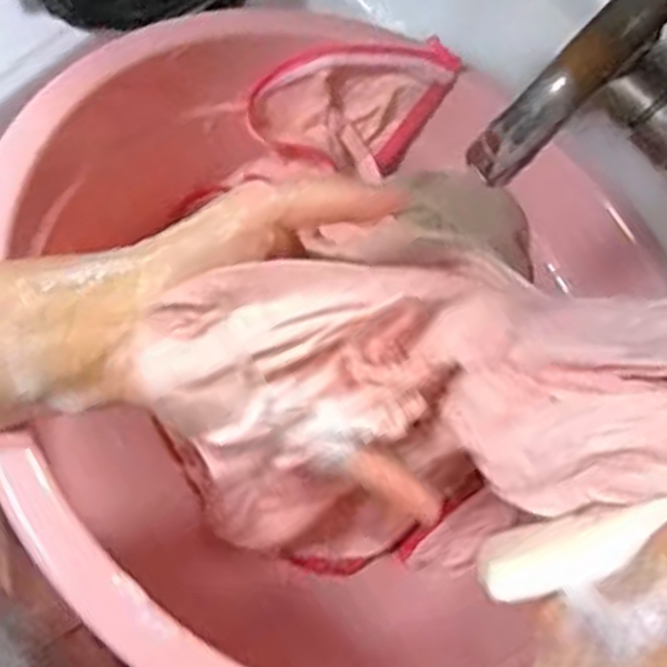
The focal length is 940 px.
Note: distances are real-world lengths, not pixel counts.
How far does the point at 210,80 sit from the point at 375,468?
0.898 ft

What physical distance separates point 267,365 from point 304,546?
0.792 ft

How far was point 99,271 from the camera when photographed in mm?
368

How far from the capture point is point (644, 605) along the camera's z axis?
31.7cm

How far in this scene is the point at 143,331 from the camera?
0.37m

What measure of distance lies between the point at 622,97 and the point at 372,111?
15.1cm

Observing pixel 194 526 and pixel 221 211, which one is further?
pixel 194 526

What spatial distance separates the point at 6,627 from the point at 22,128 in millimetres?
244

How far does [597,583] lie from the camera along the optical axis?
0.34 m

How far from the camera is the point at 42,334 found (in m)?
0.36

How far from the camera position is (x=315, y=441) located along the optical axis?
401 millimetres

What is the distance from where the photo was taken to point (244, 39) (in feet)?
1.79

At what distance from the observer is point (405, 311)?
412 millimetres

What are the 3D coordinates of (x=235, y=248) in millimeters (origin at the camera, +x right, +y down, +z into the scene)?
(-40, -35, 377)

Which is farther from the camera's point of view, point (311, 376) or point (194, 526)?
point (194, 526)

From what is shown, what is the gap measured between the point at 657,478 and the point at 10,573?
30.2cm

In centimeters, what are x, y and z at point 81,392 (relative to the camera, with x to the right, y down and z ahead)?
(-10.2, 2.3, 37.1)

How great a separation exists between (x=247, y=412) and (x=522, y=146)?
0.16 m

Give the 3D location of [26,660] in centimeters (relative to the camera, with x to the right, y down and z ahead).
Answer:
(-13.6, 14.3, 41.4)

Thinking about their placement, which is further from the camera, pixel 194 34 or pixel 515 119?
pixel 194 34

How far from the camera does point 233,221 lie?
0.38 m
